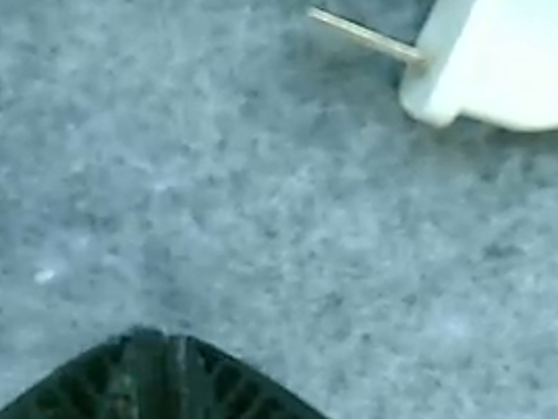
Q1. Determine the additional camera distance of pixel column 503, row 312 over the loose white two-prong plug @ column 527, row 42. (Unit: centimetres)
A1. 2.1

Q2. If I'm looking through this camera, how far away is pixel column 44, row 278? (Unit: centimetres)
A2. 11.6

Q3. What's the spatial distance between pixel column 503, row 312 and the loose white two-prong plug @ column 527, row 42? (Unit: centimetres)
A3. 3.8

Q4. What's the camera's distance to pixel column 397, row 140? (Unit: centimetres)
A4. 11.5

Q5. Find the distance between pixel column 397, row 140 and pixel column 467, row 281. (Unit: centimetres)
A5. 2.1

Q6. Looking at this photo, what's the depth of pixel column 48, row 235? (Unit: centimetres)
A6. 11.5

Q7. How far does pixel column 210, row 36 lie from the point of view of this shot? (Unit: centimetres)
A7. 10.9

